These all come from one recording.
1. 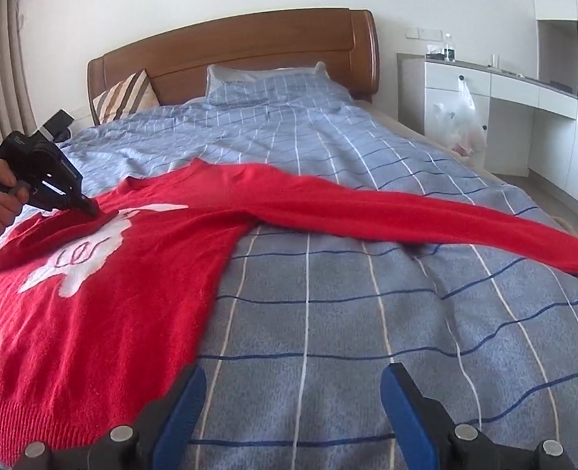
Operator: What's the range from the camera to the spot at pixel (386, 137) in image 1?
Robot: around 21.0 inches
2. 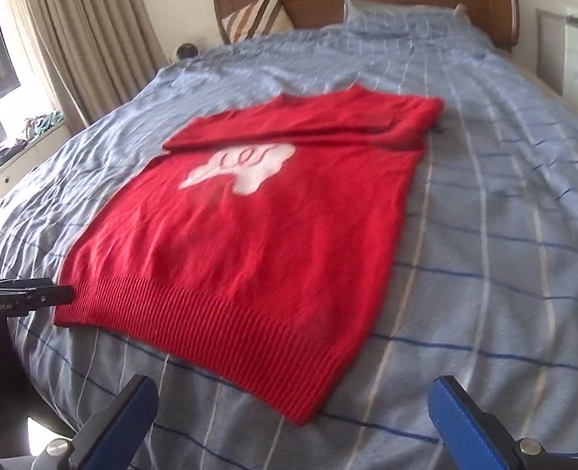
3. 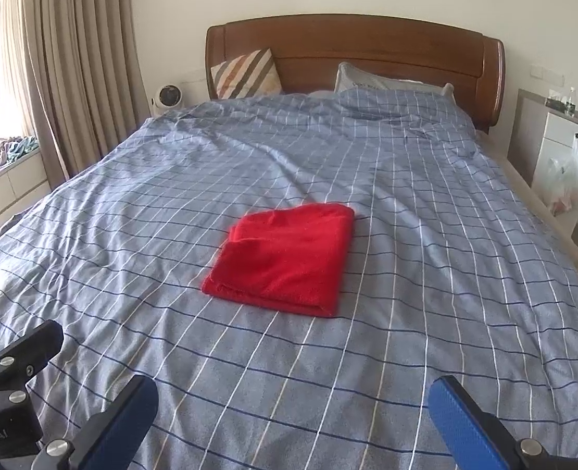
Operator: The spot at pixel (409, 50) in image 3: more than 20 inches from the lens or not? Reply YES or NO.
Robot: YES
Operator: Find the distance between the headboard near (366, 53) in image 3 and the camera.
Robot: around 63.0 inches
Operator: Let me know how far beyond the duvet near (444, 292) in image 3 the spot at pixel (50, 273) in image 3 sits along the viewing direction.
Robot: around 2.8 inches
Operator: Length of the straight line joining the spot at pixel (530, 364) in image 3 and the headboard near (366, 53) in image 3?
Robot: around 70.1 inches
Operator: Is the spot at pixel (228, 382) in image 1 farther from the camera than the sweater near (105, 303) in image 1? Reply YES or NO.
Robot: NO
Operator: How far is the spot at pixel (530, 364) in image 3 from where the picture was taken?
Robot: around 12.0 inches
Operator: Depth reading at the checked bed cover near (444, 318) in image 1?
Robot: around 7.4 inches
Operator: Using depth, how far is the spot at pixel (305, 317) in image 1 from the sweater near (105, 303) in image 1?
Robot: around 5.9 inches
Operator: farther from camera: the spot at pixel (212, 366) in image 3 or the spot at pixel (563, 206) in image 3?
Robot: the spot at pixel (563, 206) in image 3
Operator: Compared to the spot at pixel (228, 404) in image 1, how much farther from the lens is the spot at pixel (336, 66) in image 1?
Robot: around 60.4 inches
